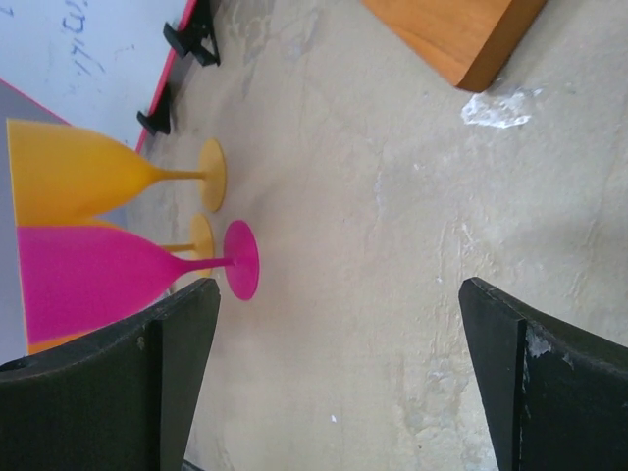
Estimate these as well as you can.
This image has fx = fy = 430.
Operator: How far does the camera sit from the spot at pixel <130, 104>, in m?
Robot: It's 0.529 meters away.
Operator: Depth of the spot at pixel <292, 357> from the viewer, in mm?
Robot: It's 335 millimeters away.
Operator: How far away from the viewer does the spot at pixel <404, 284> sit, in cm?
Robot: That's 22.9 centimeters.
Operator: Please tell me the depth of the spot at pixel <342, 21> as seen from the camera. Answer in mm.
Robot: Somewhere near 259 millimeters.
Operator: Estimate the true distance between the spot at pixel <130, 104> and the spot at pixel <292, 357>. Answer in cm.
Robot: approx 37.8 centimeters
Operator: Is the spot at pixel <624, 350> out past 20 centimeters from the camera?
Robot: No
